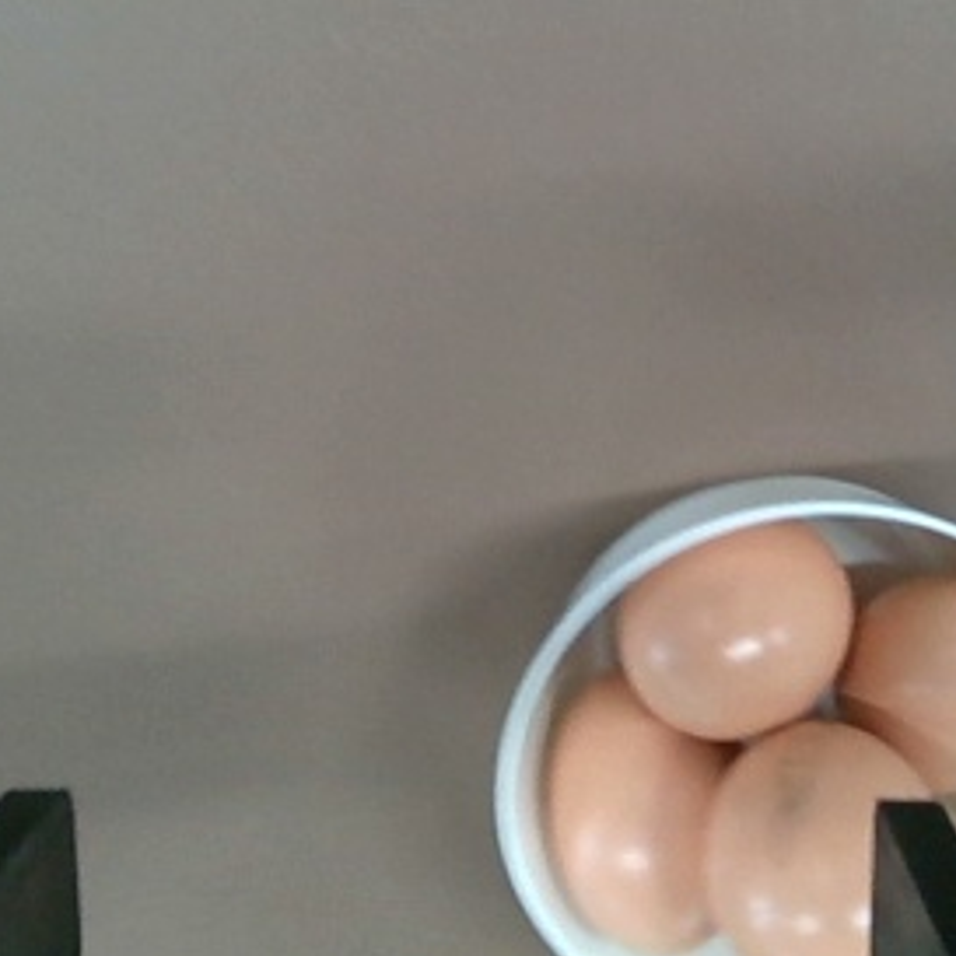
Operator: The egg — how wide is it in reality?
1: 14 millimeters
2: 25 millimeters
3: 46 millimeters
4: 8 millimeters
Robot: 3
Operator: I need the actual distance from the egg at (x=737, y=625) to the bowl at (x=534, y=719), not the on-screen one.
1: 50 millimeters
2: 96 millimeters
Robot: 1
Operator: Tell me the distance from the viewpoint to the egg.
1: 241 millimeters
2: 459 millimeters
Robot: 1
